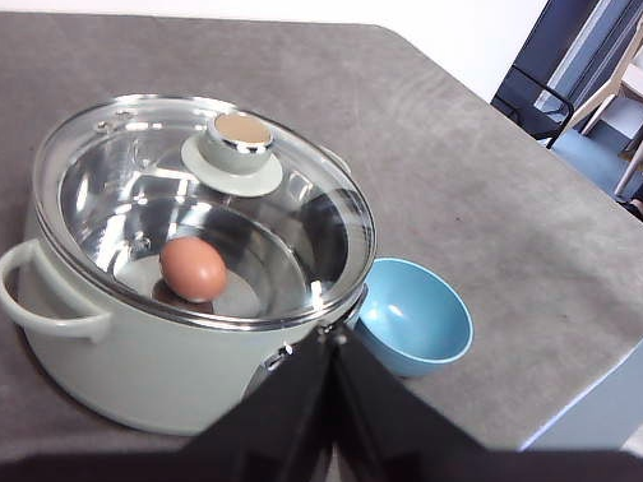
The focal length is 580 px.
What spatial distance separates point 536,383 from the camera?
584 mm

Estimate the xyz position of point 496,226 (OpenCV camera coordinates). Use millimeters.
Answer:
(236, -20, 774)

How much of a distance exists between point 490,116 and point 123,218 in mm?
769

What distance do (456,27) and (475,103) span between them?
402 mm

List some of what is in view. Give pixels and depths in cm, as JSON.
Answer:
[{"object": "brown egg", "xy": [192, 269], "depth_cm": 43.5}]

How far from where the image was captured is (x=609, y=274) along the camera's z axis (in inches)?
30.70

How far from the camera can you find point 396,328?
556 millimetres

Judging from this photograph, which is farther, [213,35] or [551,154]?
[551,154]

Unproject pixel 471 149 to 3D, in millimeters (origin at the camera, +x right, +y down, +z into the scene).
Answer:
(239, -146, 918)

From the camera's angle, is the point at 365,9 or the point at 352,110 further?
the point at 365,9

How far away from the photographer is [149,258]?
1.604 ft

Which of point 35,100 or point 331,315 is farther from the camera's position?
point 35,100

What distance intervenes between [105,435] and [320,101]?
1.957 ft

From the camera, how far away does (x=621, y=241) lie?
33.77 inches

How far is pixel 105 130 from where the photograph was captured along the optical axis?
0.425m

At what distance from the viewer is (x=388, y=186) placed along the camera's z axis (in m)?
0.758

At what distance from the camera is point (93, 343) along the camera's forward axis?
34.8 cm

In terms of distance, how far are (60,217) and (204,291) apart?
12.6cm
